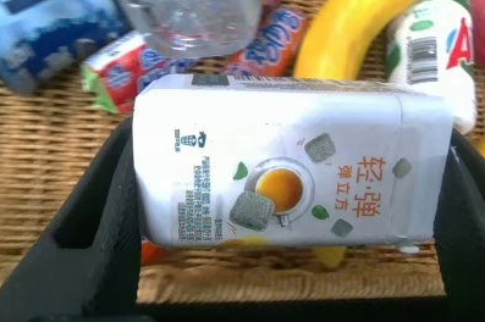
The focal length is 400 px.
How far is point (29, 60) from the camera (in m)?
0.180
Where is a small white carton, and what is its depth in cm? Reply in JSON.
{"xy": [287, 165], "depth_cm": 9.4}
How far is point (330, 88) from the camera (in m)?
0.103
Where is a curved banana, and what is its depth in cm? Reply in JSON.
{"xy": [354, 6], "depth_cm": 22.2}
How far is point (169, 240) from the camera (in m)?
0.098
